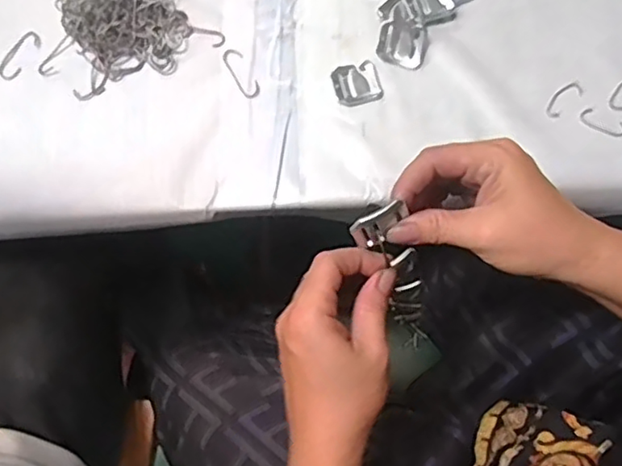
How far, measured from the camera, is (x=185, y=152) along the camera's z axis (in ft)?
1.522

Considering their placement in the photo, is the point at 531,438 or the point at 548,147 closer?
the point at 531,438

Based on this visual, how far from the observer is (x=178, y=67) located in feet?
1.555

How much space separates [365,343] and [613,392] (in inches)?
8.73

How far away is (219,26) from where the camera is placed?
476 mm

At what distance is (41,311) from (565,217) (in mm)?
426

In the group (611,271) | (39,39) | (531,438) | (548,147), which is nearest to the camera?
(611,271)

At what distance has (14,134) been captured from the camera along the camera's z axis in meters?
0.471

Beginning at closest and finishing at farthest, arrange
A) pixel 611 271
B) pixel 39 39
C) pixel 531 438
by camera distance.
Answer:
pixel 611 271
pixel 531 438
pixel 39 39

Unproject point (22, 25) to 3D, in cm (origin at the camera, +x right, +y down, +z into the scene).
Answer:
(-22.6, -16.4, 49.8)

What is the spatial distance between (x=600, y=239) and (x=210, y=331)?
357 millimetres

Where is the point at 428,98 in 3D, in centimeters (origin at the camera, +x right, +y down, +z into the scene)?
(8.8, -10.0, 44.8)

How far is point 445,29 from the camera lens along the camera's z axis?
45.6cm

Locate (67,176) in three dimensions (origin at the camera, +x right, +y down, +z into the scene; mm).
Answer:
(-178, -41, 461)

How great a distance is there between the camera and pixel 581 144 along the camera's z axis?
0.432 m

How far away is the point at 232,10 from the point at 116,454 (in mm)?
385

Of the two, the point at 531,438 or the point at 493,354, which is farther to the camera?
the point at 493,354

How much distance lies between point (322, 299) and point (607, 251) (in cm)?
15.7

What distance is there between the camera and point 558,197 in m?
0.326

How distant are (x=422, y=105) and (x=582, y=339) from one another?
22.5 centimetres

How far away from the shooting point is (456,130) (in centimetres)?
44.1

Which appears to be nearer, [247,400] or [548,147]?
[548,147]

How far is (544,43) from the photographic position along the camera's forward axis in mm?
451
